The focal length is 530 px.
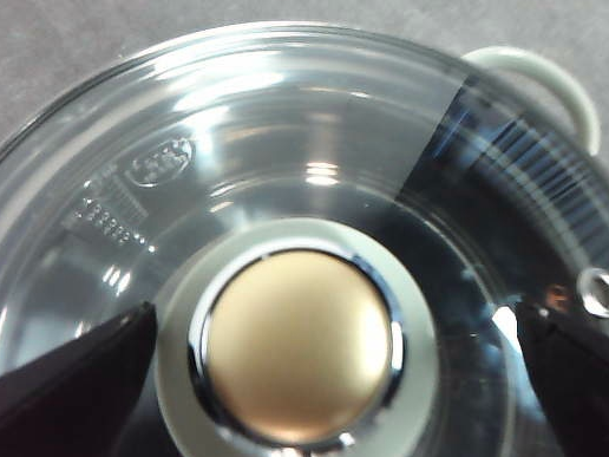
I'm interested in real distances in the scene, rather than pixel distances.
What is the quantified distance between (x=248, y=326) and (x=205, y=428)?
23 mm

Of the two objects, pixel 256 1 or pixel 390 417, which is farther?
pixel 256 1

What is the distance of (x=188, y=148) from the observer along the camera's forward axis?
21.1 centimetres

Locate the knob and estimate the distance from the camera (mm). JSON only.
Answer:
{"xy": [302, 345], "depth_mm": 112}

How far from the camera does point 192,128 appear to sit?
209 mm

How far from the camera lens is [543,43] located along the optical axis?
367 millimetres

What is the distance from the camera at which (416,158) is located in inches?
8.41

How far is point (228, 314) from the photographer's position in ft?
0.37

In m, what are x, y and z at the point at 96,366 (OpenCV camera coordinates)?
(-0.039, 0.026, 0.106)

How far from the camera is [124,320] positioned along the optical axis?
0.12m

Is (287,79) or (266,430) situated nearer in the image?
(266,430)

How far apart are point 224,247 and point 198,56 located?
102 millimetres

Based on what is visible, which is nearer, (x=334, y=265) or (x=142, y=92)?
(x=334, y=265)

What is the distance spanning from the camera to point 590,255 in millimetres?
181

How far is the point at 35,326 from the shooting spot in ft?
0.64

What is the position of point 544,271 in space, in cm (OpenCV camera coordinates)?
(8.7, 1.5, 19.0)

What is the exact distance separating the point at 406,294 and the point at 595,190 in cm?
10.1

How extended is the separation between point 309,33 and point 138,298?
0.12 m
